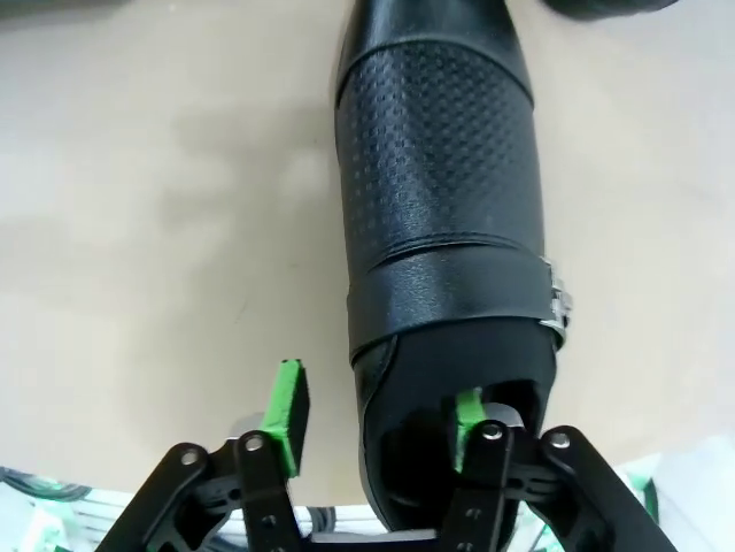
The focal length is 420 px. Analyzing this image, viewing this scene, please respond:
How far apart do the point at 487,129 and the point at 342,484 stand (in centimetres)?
21.3

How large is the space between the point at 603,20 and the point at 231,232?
0.750ft

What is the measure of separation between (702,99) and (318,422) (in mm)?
321

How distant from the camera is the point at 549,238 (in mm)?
206

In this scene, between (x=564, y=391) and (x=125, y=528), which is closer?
(x=125, y=528)

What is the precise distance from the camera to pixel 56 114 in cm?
14.9

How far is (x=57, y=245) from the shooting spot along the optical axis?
169 millimetres

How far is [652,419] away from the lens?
269mm

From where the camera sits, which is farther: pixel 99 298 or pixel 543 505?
pixel 99 298

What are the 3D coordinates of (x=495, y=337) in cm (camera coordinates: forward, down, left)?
(11.4, 1.4, -3.6)

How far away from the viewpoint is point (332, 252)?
0.631ft

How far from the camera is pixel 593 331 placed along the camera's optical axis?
0.230 metres

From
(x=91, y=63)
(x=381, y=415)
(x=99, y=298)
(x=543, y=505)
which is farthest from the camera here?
(x=99, y=298)

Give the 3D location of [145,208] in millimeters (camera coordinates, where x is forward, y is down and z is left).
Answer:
(172, -37, 103)

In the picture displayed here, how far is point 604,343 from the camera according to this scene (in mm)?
234

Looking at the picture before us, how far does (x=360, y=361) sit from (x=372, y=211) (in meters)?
0.047

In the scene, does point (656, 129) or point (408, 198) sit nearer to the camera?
point (408, 198)

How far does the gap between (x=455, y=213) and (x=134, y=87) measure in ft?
0.500

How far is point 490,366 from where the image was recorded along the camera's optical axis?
0.114 metres

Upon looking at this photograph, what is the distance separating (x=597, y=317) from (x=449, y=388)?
163mm

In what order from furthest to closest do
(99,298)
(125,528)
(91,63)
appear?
(99,298), (91,63), (125,528)

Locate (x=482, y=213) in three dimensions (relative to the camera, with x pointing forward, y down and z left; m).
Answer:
(0.121, -0.023, -0.034)

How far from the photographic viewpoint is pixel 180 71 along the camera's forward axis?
6.10 inches
